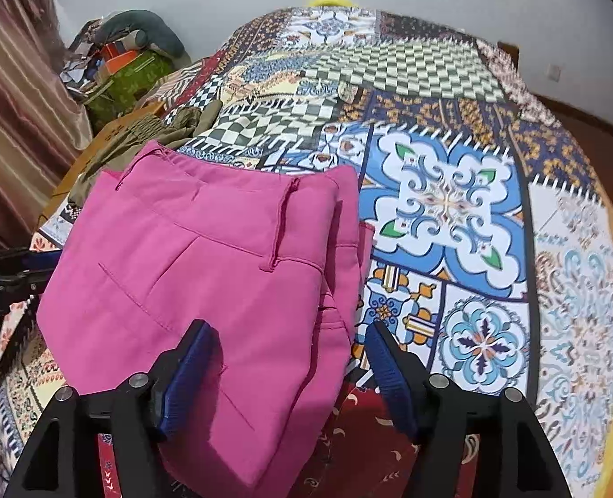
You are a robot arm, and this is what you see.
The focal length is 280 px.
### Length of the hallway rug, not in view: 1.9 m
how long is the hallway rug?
1.9 m

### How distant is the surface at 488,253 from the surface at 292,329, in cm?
14 cm

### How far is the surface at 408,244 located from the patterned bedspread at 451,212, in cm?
5 cm

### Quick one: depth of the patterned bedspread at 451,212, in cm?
18 cm

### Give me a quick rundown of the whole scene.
A folded pink garment lies on a bed covered with a multicolored patchwork-style spread, with black gripper fingers with blue pads in the foreground. An olive-brown cloth lies behind the garment. A shiny brownish curtain hangs at the left, near a pile of items in the back corner, and there's a pale wall behind.

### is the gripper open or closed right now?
Open

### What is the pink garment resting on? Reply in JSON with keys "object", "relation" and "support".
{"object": "pink garment", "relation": "on", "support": "patterned bedspread"}

